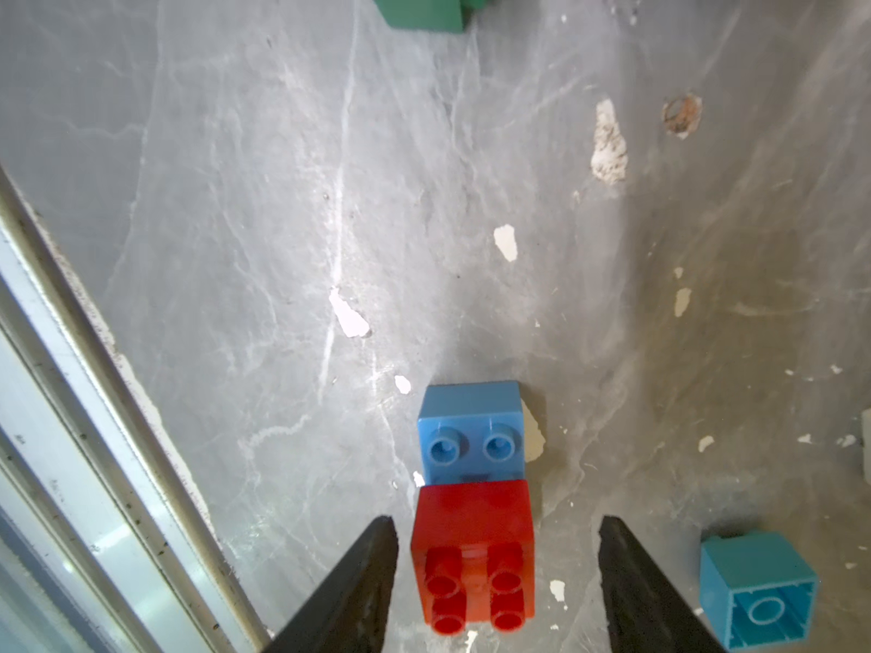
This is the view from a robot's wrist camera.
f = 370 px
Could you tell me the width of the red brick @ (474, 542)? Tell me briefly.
Width-wise, the red brick @ (474, 542) comes in at 3.2 centimeters.

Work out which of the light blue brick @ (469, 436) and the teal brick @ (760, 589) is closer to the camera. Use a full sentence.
Of the light blue brick @ (469, 436) and the teal brick @ (760, 589), the camera is closer to the light blue brick.

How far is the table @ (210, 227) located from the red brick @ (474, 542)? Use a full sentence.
The direct distance between the table and the red brick @ (474, 542) works out to 11.2 centimeters.

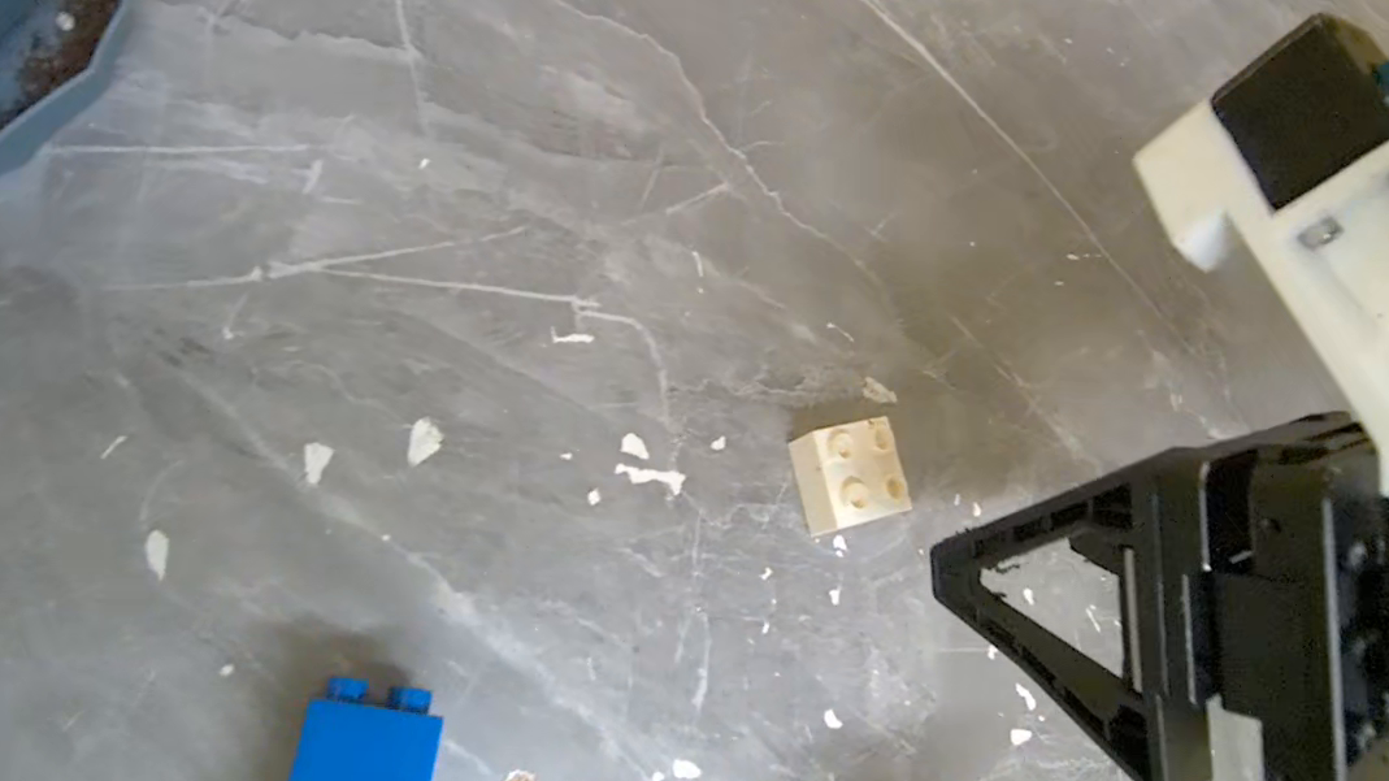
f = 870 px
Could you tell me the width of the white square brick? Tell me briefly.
Width-wise, the white square brick comes in at 3.7 centimeters.

